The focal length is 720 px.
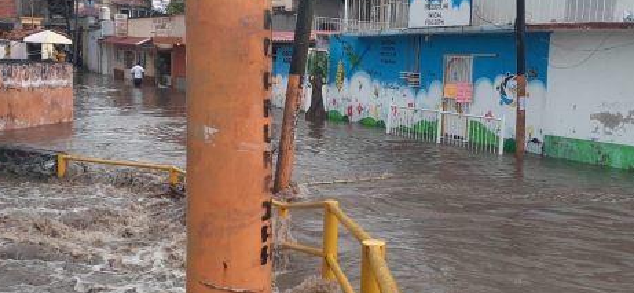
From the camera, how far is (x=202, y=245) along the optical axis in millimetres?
2208

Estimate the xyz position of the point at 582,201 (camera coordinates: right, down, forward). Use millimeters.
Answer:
(4082, 844, 10800)

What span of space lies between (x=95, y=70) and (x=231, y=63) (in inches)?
2225

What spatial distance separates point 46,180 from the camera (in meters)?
12.0

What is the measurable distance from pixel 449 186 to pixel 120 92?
26.4 m

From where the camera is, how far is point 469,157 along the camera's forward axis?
1582cm

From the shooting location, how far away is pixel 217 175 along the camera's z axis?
2169mm

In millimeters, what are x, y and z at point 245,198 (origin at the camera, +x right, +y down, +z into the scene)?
(-216, 159, 2184)

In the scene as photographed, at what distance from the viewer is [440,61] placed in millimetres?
19277

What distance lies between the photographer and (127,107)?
2706cm

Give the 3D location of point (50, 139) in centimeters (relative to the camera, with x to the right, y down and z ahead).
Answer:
(-622, -16, 1714)

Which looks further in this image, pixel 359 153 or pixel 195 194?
pixel 359 153

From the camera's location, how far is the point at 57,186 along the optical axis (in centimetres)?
1164

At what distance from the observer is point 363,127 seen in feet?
74.2

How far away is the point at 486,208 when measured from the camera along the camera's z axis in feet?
33.7

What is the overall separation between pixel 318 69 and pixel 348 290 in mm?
21680

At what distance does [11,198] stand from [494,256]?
23.7 feet

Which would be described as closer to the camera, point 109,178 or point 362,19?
point 109,178

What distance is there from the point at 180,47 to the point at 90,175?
28608mm

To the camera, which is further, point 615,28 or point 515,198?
point 615,28

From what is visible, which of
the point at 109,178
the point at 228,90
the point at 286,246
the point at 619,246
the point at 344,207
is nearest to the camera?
the point at 228,90

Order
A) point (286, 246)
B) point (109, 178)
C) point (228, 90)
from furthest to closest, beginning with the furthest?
point (109, 178) > point (286, 246) > point (228, 90)

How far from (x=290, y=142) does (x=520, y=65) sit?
21.0 feet
